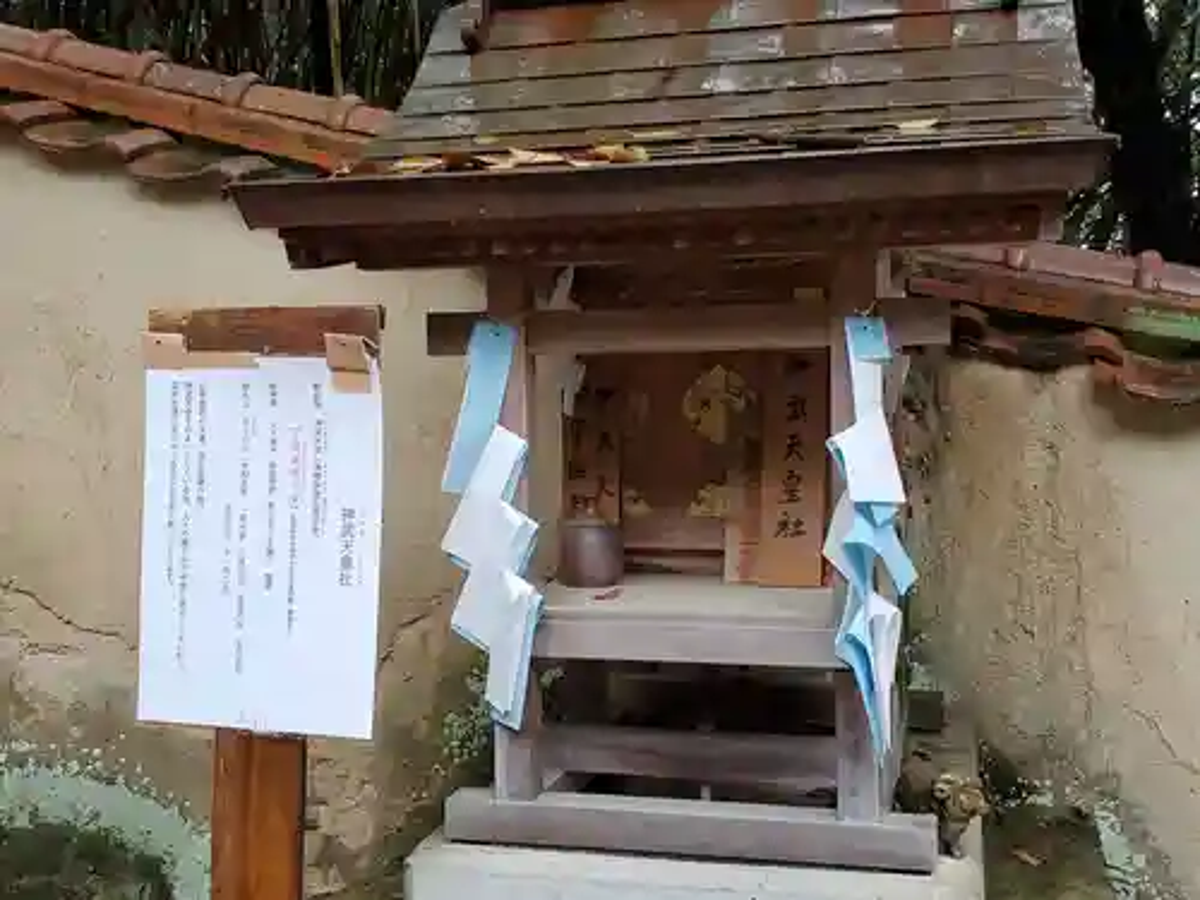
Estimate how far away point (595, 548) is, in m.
2.602
